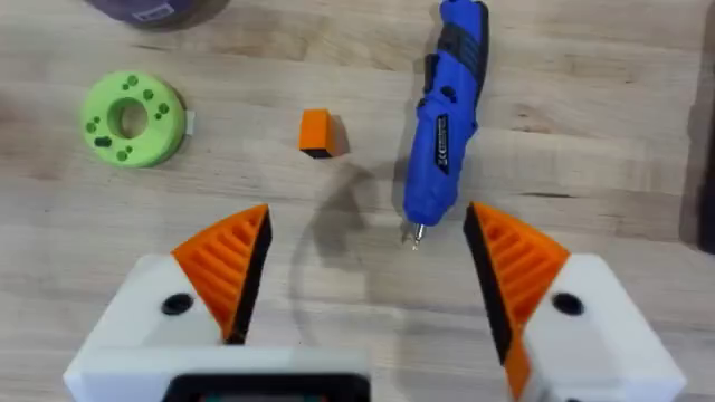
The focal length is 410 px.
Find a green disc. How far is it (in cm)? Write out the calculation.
Position in the image: (125, 88)
Edges: (82, 119), (184, 119)
Size in pixels = 184 - 82 = 102 px
Actual size ~ 9.1 cm
Distance = focal length * actual size / size in pixels = 410 * 9.1 / 102 = 36.6 cm
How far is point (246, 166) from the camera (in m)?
0.391
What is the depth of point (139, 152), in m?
0.371
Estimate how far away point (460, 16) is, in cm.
35.5
